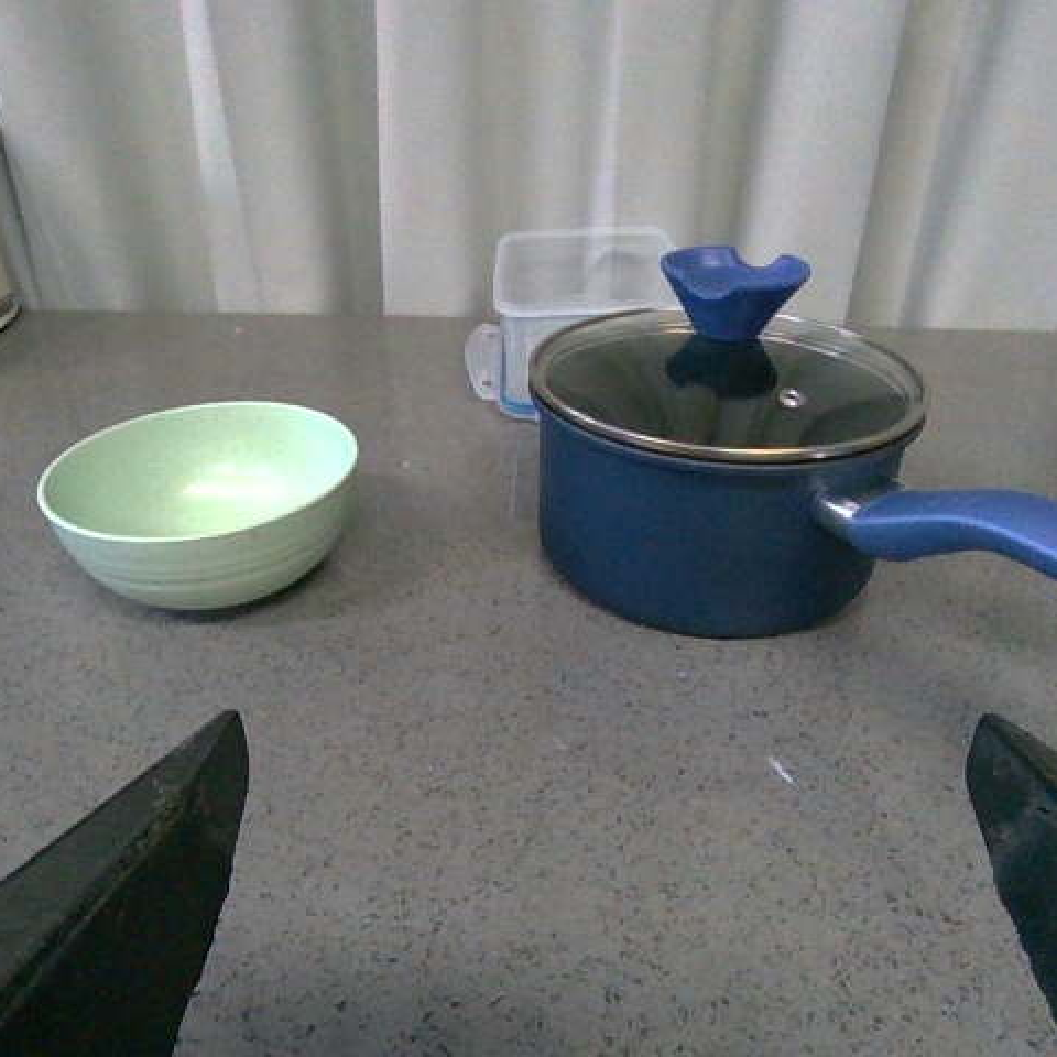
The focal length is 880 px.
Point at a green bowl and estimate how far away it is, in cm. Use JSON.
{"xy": [205, 505], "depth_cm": 44.1}
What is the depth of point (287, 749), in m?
0.314
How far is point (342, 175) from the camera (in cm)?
72.4
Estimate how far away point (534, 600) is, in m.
0.394
